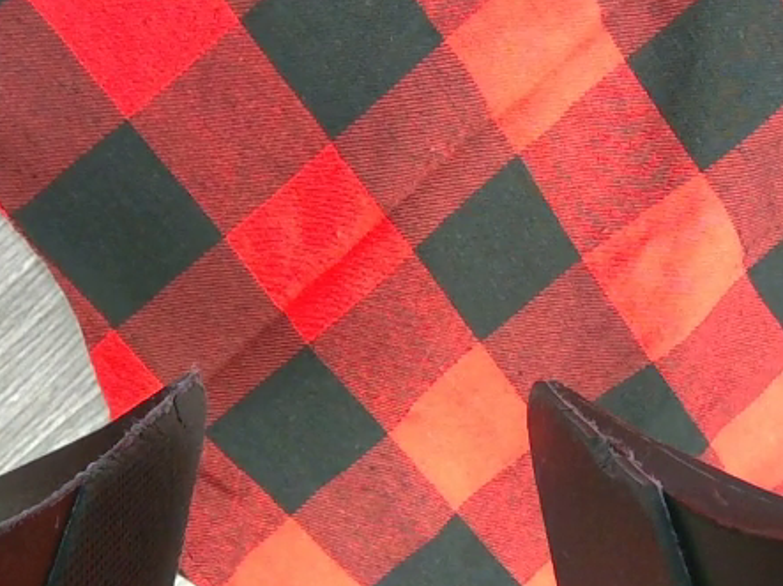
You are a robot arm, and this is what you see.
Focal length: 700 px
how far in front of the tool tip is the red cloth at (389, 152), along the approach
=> 7.1 centimeters.
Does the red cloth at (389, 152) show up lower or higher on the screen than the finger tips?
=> Higher.
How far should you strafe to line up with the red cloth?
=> Right: 0.4 centimeters.
